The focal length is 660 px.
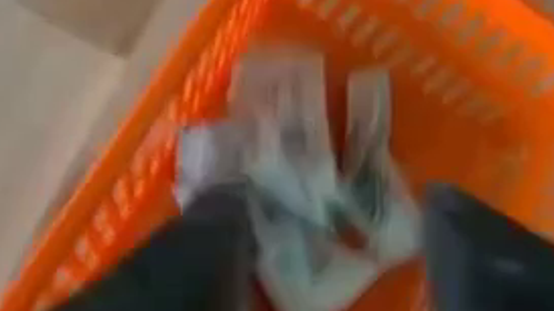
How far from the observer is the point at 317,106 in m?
0.191

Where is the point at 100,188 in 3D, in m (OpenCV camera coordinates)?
(-0.035, 0.006, 0.133)

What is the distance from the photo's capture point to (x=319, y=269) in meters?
0.180

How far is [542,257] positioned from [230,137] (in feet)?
0.368

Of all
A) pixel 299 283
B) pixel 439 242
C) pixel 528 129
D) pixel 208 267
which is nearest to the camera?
pixel 208 267

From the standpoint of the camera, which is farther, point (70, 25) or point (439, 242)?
point (70, 25)

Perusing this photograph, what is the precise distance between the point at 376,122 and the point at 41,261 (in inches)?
4.45

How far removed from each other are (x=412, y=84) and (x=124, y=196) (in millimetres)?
105

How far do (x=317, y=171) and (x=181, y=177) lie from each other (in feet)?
0.124

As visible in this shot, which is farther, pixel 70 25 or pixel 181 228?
pixel 70 25

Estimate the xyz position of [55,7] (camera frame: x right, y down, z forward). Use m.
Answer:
(-0.065, -0.044, 0.192)

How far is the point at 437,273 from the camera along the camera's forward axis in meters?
0.098

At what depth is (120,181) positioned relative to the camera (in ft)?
0.459

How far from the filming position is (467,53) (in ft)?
0.635

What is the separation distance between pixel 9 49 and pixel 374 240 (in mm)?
120

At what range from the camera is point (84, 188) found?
0.428 ft

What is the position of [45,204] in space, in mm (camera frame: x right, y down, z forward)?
(-63, 13, 182)

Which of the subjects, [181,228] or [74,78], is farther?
[74,78]

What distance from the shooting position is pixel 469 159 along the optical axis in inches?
8.68

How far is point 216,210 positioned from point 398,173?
0.127 meters

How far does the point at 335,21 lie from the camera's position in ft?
0.676

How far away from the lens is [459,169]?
22.0 centimetres

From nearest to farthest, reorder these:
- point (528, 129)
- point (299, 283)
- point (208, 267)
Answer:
point (208, 267) < point (299, 283) < point (528, 129)
